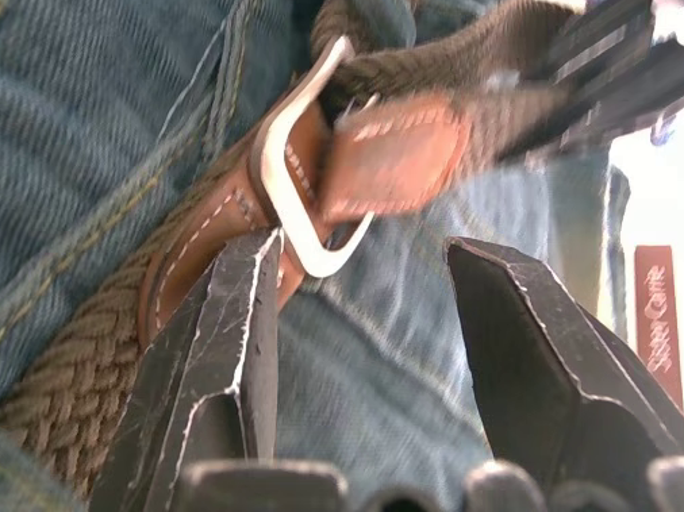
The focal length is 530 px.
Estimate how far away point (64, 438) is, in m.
0.078
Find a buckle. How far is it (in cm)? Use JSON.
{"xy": [321, 262], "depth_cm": 11.6}
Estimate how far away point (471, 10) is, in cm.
16.9
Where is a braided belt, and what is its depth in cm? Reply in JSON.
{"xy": [306, 177], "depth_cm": 11.4}
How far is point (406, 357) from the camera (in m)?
0.151
